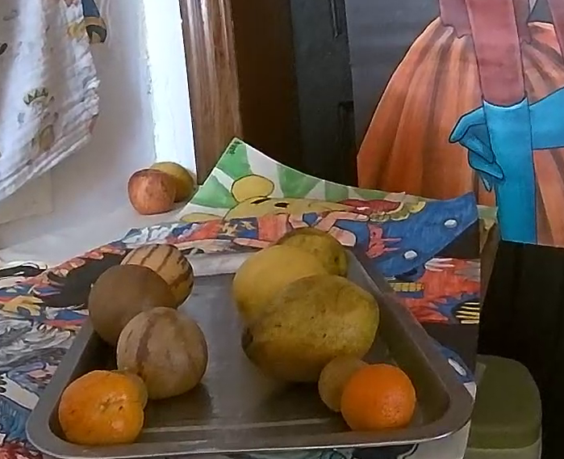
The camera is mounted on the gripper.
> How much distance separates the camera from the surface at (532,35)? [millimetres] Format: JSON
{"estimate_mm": 847}
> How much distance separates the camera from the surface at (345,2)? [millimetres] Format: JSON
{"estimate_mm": 950}
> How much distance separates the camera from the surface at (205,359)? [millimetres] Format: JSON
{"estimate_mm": 309}
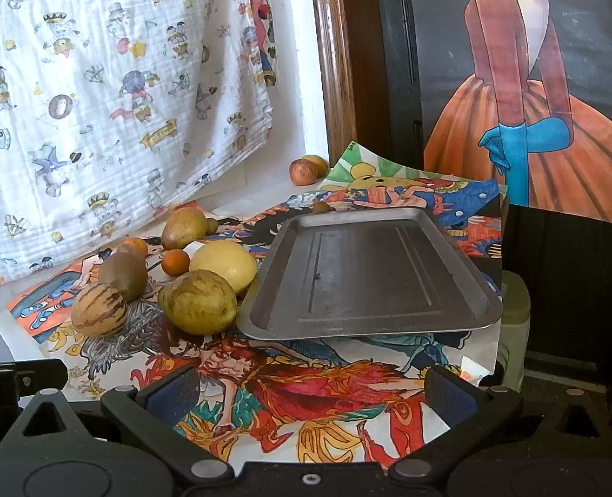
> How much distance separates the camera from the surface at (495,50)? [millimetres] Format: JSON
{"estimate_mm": 688}
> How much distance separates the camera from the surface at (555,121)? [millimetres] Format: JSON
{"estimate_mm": 670}
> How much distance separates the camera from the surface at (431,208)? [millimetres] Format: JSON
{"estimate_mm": 479}
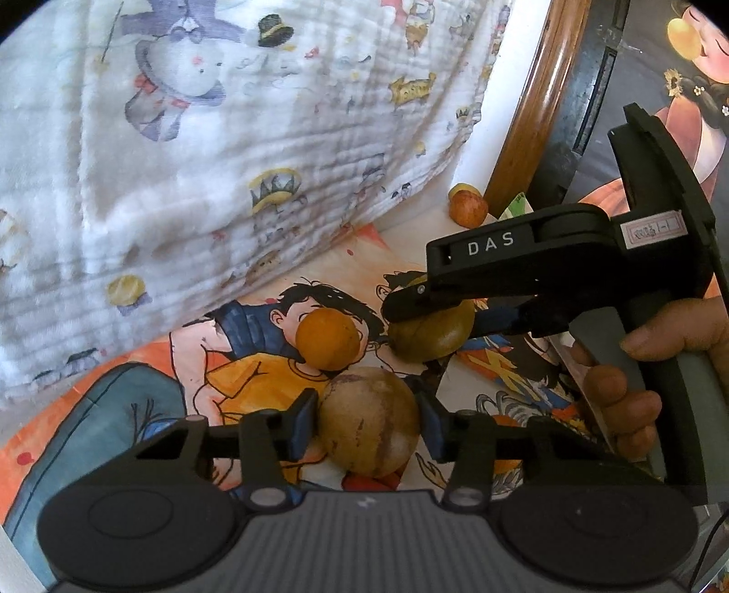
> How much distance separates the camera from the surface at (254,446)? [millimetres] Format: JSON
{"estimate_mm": 79}
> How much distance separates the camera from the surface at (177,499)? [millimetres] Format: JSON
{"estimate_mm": 52}
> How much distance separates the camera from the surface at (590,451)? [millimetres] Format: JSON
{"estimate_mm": 70}
